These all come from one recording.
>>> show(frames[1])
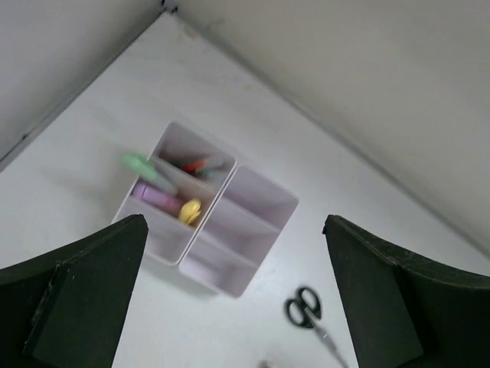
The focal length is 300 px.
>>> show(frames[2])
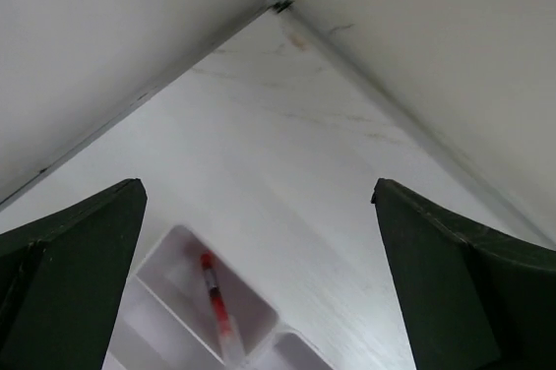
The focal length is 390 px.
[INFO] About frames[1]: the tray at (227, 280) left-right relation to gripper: left
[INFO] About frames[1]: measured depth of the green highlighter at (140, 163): 309 mm
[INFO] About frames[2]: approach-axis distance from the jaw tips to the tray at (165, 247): 35 mm
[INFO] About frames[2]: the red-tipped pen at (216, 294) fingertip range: 183 mm
